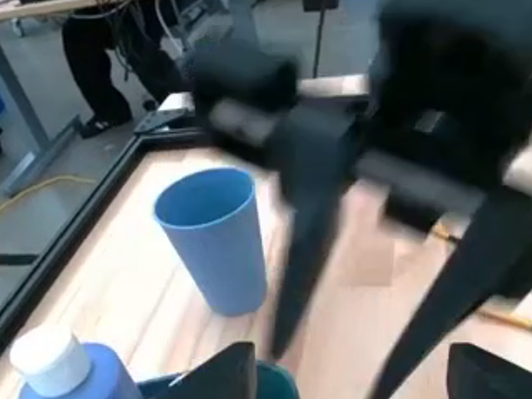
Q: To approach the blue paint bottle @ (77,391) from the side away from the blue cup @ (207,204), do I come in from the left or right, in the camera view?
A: Left
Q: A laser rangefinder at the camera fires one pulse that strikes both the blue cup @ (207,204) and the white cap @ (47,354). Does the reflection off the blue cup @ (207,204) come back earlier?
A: No
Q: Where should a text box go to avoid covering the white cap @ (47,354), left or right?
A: Right
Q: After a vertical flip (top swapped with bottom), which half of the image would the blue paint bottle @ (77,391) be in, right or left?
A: Left
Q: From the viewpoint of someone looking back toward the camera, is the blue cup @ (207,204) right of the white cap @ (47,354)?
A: No
